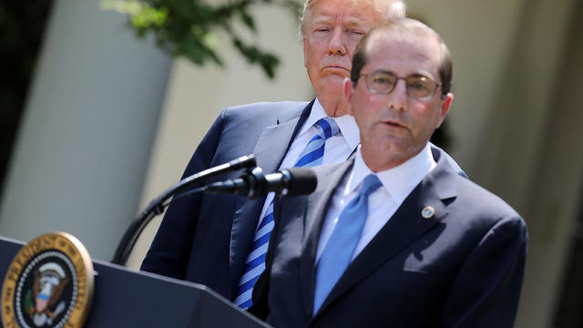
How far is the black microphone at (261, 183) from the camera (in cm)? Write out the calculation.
Edges: (205, 186), (317, 183)
Actual size parallel to the image plane ≈ 22.3 cm
Size in the image = √((317 - 205)² + (186 - 183)²) = 112 px
Focal length ≈ 2090 px
Distance from the camera = focal length · actual size / size in the image = 2090 · 22.3 / 112 = 416.1 cm
